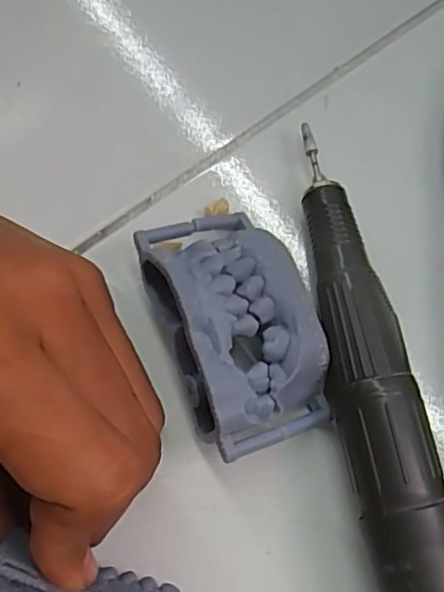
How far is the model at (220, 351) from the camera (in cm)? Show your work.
Opposite edges: (199, 217), (282, 440)
Actual size: about 7.9 cm
Size in pixels = sqrt((282 - 199)^2 + (440 - 217)^2) = 238 px
Focal length: about 590 px
Distance = focal length * actual size / size in pixels = 590 * 7.9 / 238 = 19.6 cm
